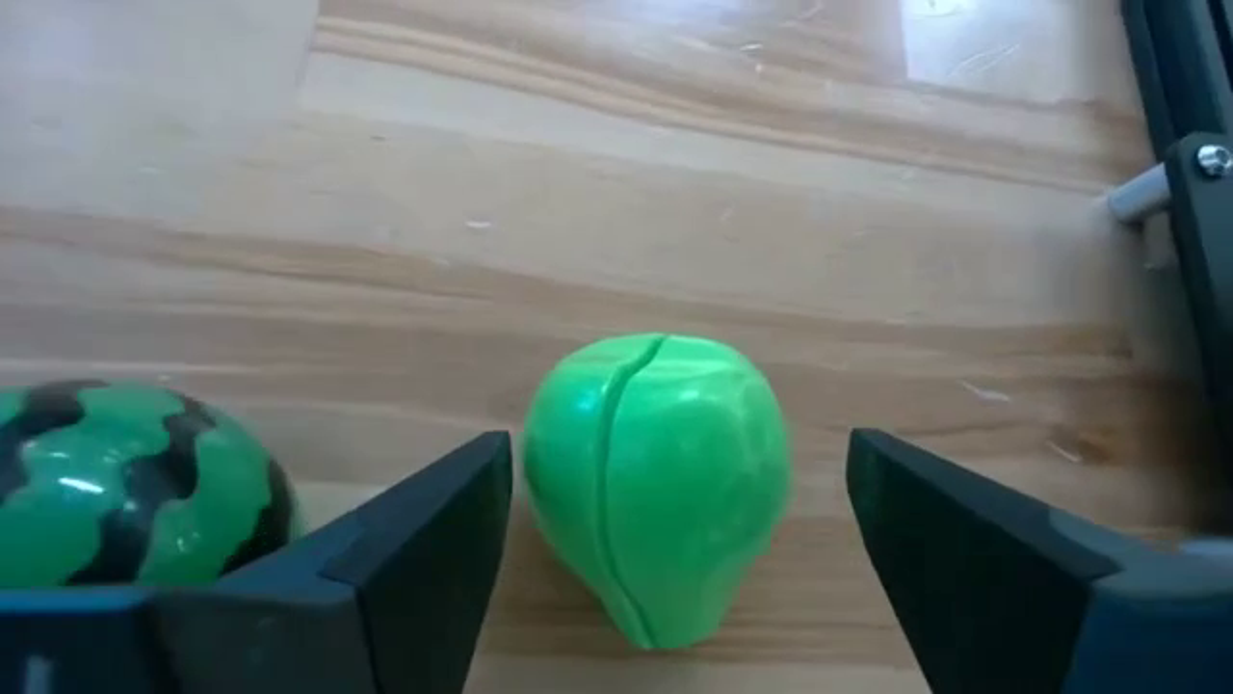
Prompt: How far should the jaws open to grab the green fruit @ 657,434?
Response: 4.6 centimeters

